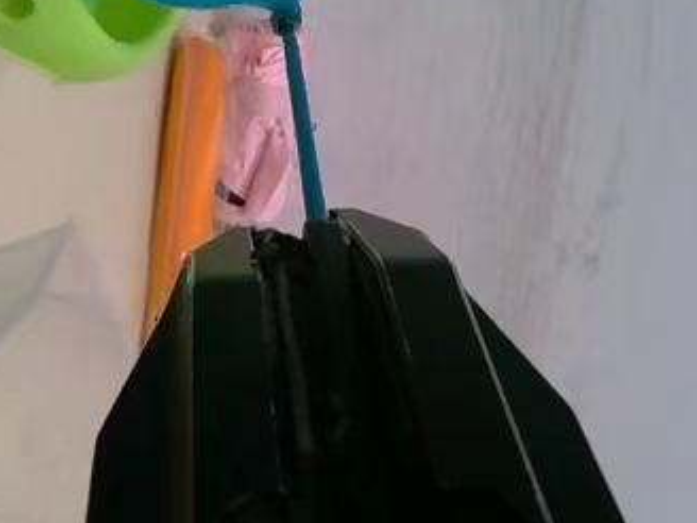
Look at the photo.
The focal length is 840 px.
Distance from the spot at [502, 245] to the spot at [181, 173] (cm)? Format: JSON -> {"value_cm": 34.1}
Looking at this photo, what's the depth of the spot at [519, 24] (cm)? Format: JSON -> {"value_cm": 72.6}
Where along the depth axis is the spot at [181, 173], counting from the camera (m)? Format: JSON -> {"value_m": 0.522}
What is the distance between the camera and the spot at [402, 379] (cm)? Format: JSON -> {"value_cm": 6.5}
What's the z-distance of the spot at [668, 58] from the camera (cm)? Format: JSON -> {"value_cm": 71.0}
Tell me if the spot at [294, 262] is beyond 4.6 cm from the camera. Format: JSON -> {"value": true}
